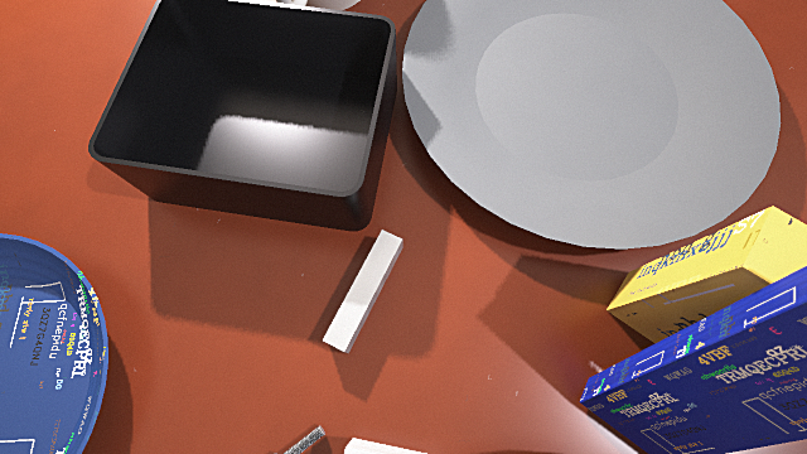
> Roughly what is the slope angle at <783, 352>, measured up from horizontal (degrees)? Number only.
70
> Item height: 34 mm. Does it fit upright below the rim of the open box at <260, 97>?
yes
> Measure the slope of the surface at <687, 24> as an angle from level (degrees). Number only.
24
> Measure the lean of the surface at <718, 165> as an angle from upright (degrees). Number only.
66
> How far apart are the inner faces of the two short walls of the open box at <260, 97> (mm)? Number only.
155
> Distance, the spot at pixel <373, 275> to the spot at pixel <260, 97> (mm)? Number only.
169
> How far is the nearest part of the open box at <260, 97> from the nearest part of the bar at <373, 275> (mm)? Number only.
15
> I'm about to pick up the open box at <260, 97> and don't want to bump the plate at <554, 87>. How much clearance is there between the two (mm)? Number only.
4
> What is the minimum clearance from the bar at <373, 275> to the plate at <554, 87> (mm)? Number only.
49
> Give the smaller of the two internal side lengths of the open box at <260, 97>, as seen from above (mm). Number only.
124
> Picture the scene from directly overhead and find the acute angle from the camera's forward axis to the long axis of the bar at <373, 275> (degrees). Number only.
27
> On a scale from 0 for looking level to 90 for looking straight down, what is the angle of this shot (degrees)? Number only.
70
